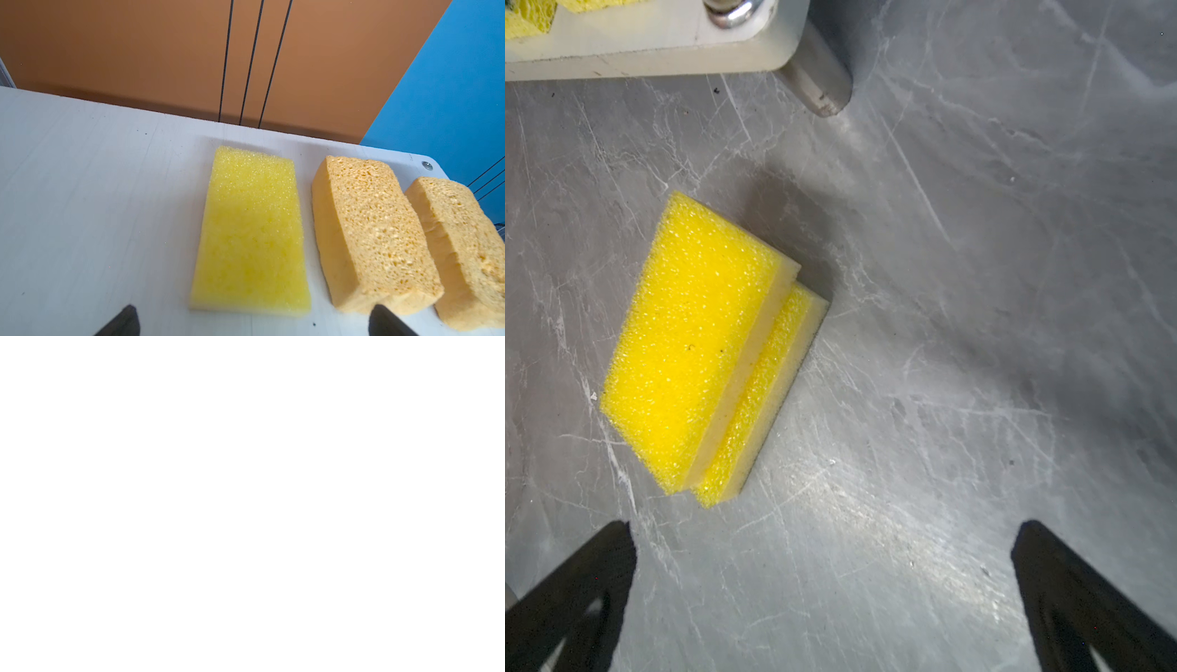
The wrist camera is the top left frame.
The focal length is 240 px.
what length is the yellow sponge at (249,233)
(Unit: centimeters) Leave out the unit.
=> 12
Before the grasp: does the yellow sponge at (249,233) fit within a 3.9 centimetres grip aperture? Yes or no?
=> no
How much distance separates the camera from the shelf at (53,196), in centimeters? Leave out the unit.
=> 16
